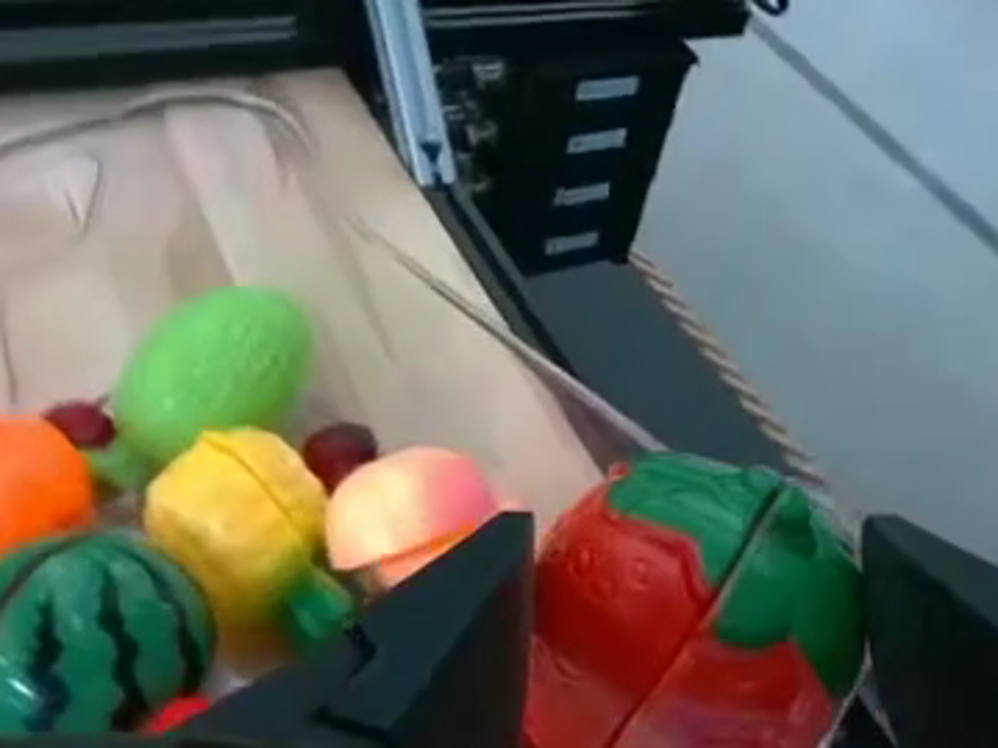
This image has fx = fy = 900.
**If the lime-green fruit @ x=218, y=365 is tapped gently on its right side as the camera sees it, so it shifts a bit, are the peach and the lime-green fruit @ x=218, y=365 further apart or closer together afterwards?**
further apart

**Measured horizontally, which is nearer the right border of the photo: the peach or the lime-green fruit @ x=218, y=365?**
the peach

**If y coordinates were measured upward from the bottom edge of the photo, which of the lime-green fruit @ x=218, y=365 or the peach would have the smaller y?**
the peach

